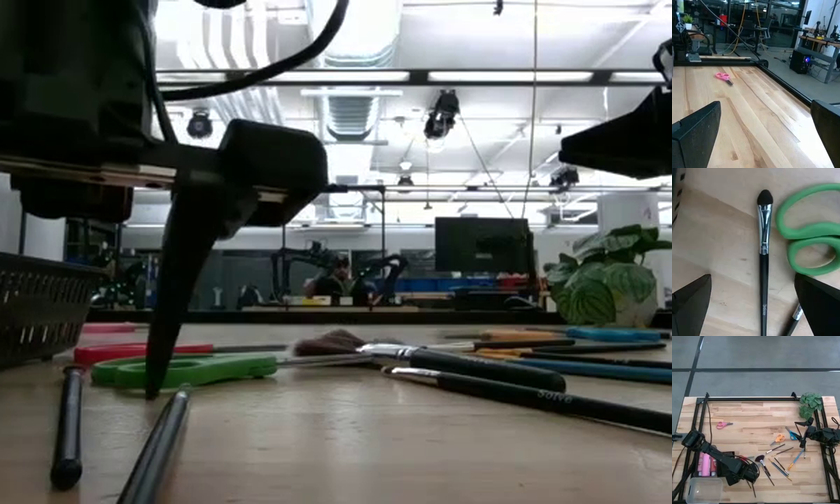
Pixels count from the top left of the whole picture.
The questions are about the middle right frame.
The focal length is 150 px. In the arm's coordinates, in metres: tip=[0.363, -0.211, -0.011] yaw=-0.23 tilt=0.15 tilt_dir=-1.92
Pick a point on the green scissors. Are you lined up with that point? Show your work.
Green scissors: pixel (832, 228)
Spot straight below the gripper: (754, 279)
Offset right in the image ≈ 0.042 m
Offset up in the image ≈ 0.041 m
Image right, in the arm's axes = (cos(yaw), sin(yaw)) = (cos(-0.23), sin(-0.23)) = (0.974, -0.228)
Image up, in the arm's axes = (-sin(yaw), cos(yaw)) = (0.228, 0.974)
Move = offset right · image right + offset up · image up = 0.042 · (0.974, -0.228) + 0.041 · (0.228, 0.974) = (0.050, 0.030) m
Goal = tip + move = (0.363, -0.211) + (0.050, 0.030) = (0.413, -0.181) m
Distance to move = √(0.050² + 0.030²) = 0.058 m
Lined up (within 0.02 m)? 0.058 ≥ 0.02, so no
